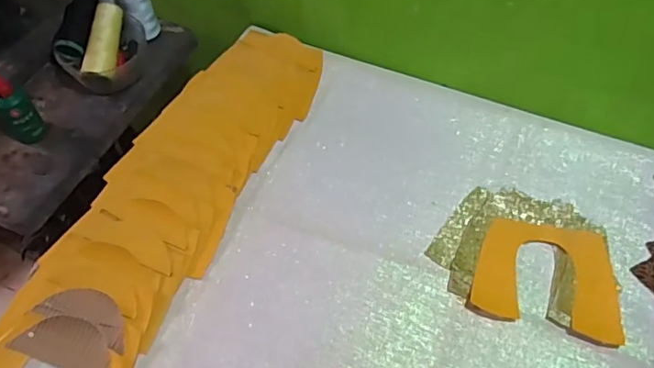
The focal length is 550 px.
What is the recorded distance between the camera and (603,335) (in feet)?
1.850

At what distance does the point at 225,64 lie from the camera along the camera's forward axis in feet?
2.533

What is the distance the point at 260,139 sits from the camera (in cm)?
72.2

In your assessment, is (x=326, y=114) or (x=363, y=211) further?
(x=326, y=114)

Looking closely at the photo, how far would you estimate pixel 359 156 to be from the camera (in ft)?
2.369

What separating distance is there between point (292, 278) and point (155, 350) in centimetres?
16.2

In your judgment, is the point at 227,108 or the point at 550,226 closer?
the point at 550,226

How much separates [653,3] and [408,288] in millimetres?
388

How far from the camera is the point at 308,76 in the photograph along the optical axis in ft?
2.567

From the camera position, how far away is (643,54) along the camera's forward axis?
0.618m

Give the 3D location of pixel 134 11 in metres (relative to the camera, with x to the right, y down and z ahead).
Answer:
(-0.283, -0.253, 0.803)

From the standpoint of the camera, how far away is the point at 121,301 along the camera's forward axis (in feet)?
1.954

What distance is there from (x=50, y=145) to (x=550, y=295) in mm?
656

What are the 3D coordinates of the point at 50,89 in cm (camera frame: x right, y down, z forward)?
(-40.1, -13.7, 79.0)

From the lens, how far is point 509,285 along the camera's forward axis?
1.971 ft

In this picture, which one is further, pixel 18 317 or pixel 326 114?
pixel 326 114

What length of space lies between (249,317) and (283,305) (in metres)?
0.040

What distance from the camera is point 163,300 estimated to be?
1.985 feet

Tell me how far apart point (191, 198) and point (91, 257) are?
5.10 inches

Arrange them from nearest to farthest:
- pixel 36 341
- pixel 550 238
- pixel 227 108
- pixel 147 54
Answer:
1. pixel 36 341
2. pixel 550 238
3. pixel 227 108
4. pixel 147 54

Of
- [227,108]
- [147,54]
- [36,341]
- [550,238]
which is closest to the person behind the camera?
[36,341]

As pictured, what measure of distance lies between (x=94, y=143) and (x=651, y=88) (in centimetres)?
70.1

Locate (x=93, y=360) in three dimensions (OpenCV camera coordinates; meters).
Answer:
(-0.240, 0.180, 0.562)
